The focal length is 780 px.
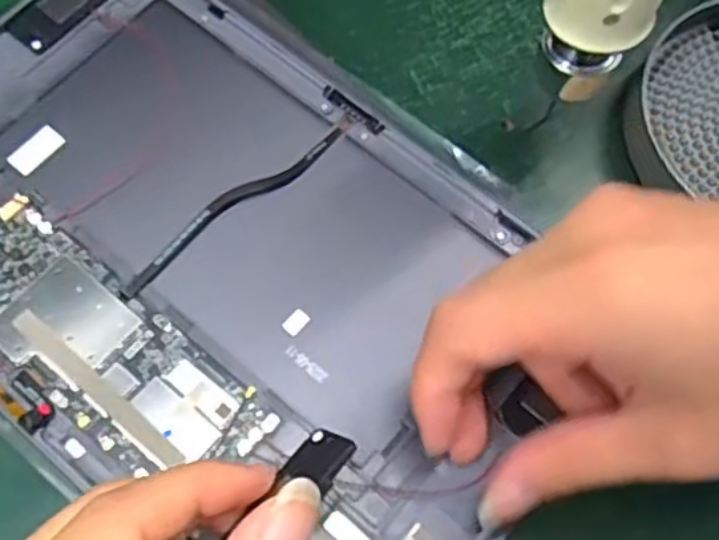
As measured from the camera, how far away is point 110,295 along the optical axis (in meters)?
0.26

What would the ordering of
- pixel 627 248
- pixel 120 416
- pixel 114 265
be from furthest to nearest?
pixel 114 265
pixel 120 416
pixel 627 248

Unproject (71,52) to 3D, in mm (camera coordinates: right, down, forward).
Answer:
(-111, -83, 297)

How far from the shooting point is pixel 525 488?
0.22 m

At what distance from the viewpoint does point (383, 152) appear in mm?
293

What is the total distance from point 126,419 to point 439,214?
0.425 ft

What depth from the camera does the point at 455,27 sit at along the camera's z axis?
1.163 feet

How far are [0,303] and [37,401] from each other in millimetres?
38

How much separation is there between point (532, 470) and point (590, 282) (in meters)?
0.06

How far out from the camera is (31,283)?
25.6cm

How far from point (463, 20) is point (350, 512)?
0.725 feet

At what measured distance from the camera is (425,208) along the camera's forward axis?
287 millimetres

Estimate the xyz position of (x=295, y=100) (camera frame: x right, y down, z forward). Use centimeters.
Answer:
(-2.5, -6.3, 30.0)

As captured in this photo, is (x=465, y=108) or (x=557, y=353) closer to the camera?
(x=557, y=353)

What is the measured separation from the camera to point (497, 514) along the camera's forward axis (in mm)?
227

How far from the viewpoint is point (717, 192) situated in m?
0.32

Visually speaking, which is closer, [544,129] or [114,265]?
[114,265]

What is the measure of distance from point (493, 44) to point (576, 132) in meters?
0.05

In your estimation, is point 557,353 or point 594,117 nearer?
point 557,353

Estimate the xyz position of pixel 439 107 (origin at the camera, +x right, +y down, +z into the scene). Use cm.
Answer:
(3.1, -6.6, 33.8)

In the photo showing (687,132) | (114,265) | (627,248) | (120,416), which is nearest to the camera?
(627,248)

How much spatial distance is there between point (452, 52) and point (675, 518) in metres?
0.20

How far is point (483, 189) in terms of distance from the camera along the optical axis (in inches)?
11.34
